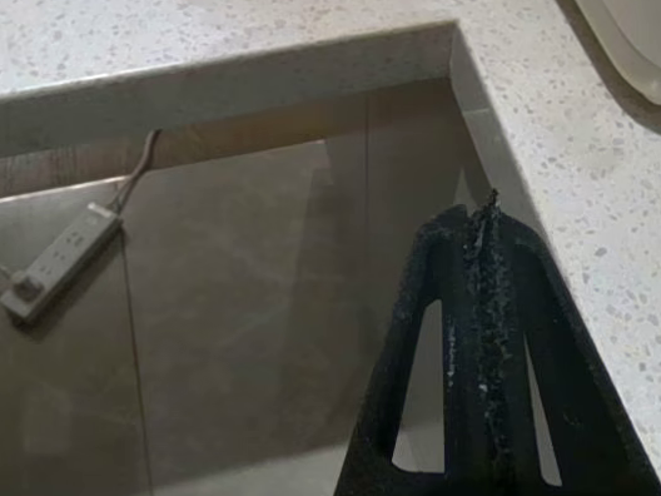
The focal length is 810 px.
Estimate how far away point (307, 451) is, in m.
1.144
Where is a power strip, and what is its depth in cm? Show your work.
Position in the image: (45, 278)
Opposite edges: (10, 314), (107, 208)
Size in pixels = √((107 − 10)² + (314 − 208)²) = 144 px
Physical size ≈ 21.9 cm
Depth = focal length × physical size ÷ size in pixels = 810 × 21.9 ÷ 144 = 123.2 cm
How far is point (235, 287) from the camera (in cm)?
126.5
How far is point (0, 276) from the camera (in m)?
1.260
